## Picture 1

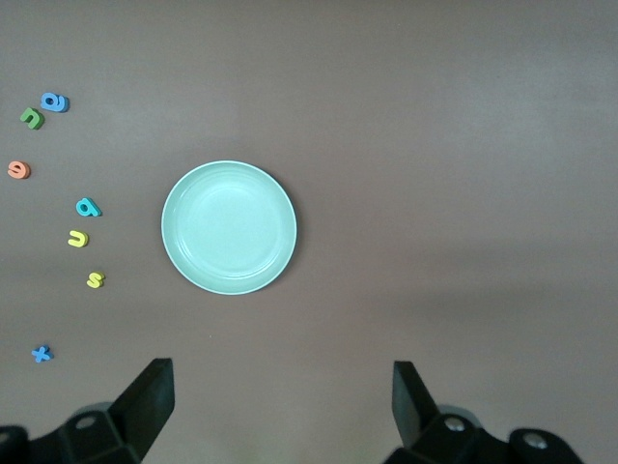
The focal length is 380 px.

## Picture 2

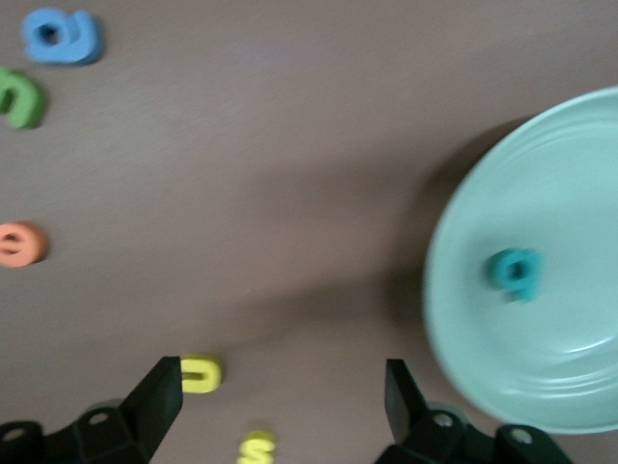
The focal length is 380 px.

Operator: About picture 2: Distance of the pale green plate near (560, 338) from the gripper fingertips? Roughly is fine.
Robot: about 18 centimetres
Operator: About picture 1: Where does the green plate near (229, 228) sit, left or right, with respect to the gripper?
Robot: left
